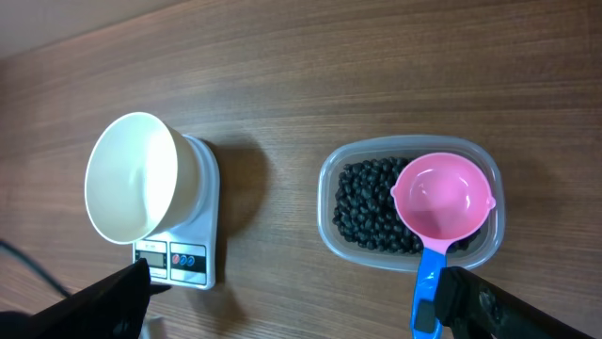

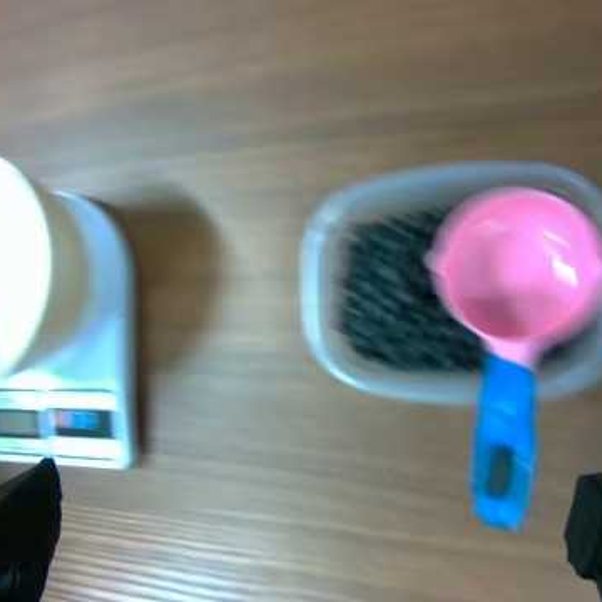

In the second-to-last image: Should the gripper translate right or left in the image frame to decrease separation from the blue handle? right
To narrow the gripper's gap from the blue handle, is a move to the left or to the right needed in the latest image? right
